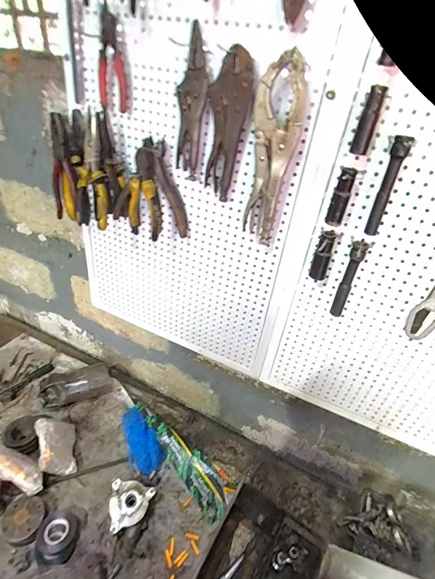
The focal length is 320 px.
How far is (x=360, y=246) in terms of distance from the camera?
47.8cm

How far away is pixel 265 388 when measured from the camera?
0.822m

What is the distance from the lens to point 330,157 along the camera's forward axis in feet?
1.551

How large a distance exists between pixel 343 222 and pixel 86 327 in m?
0.859

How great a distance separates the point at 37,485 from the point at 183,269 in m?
0.573

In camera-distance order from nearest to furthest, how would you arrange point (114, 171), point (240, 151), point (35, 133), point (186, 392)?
point (240, 151) < point (114, 171) < point (35, 133) < point (186, 392)

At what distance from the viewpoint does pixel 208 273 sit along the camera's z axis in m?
0.667

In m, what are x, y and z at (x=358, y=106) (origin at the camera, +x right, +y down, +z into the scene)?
(0.188, -0.245, 0.431)

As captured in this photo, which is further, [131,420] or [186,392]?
[186,392]

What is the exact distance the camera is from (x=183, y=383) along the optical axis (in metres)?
0.966

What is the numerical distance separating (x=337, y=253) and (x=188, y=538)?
2.208ft

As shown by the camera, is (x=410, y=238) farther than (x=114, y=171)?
No

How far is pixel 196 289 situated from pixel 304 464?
1.923 ft

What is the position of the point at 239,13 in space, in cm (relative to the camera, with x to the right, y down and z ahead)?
(3.0, -37.9, 44.1)

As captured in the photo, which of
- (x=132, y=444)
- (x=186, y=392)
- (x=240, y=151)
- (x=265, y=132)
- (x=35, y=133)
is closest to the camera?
(x=265, y=132)

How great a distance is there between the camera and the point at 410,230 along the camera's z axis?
1.540 ft

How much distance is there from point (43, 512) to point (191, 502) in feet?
1.037

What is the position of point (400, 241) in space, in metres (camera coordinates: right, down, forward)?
(0.273, -0.072, 0.482)

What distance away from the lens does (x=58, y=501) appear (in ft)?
2.385

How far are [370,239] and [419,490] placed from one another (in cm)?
66.5

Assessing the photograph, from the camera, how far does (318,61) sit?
16.78 inches

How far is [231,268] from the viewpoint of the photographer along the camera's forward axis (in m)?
0.637

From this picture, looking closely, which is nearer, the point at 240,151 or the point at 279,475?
the point at 240,151
